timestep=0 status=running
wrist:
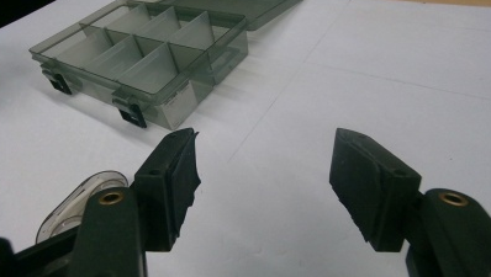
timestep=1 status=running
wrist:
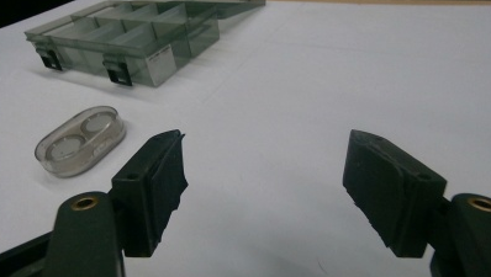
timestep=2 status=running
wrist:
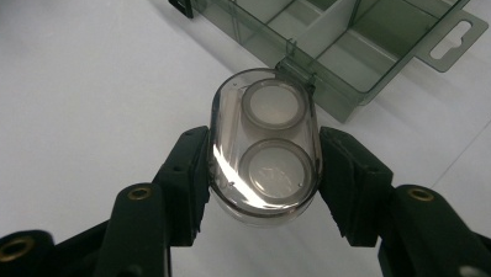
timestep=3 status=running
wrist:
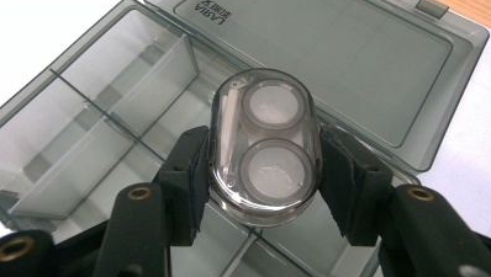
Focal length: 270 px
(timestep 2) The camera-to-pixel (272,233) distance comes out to 15.3 centimetres.
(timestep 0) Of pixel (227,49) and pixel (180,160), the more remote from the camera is pixel (227,49).
